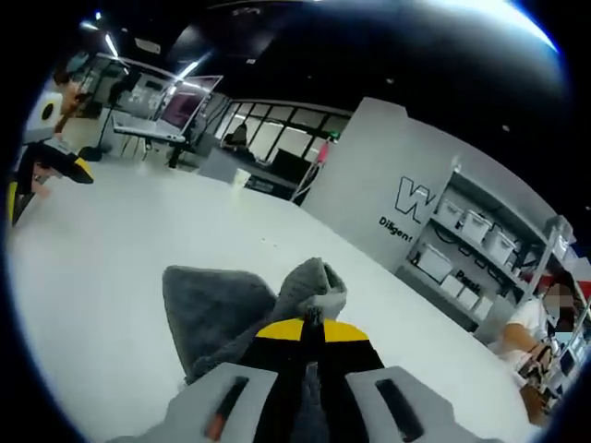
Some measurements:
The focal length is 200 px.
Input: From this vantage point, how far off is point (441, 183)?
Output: 206.4 cm
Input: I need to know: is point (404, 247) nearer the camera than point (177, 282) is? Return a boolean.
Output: false
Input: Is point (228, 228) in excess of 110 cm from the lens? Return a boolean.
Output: false
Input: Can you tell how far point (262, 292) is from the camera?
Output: 28.8 cm
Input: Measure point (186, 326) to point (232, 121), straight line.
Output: 715.8 cm
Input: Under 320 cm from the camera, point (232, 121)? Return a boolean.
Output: false
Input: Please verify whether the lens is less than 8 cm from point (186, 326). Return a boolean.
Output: false
